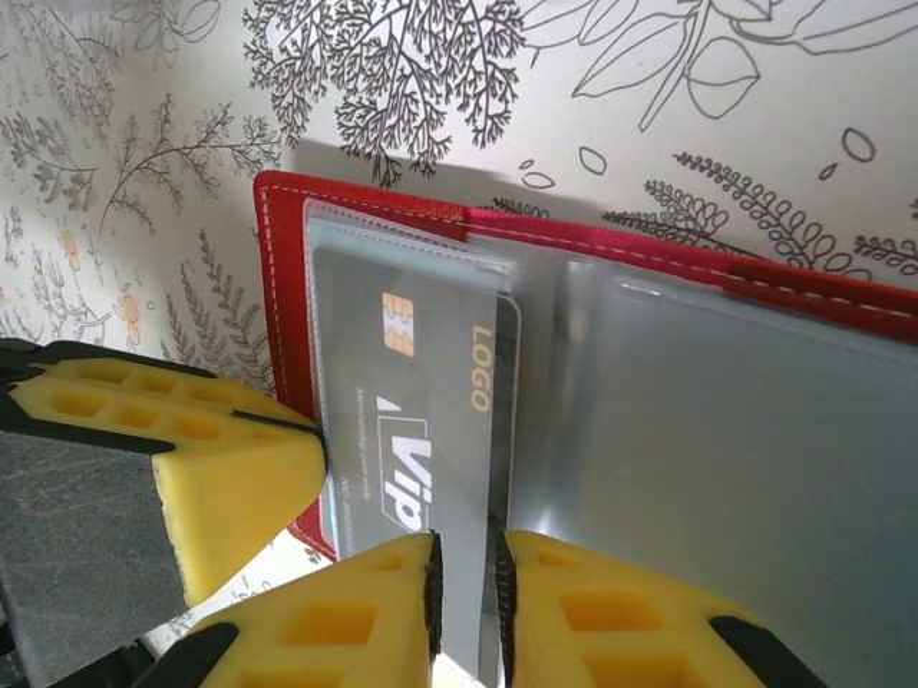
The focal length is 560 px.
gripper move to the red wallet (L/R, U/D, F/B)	48 mm to the right, then 48 mm up, then 9 mm back
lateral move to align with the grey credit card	10 mm to the left
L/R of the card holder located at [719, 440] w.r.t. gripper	Right
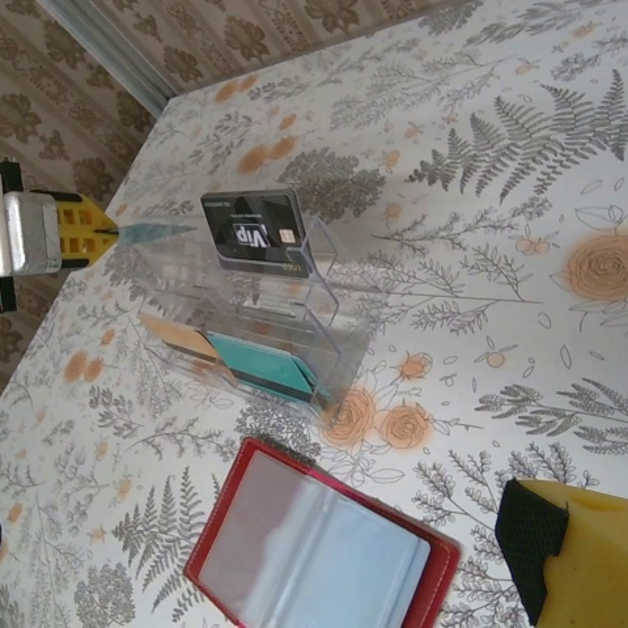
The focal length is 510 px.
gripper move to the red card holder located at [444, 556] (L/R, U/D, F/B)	101 mm to the right, then 148 mm down, then 110 mm forward
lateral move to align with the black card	9 mm to the right
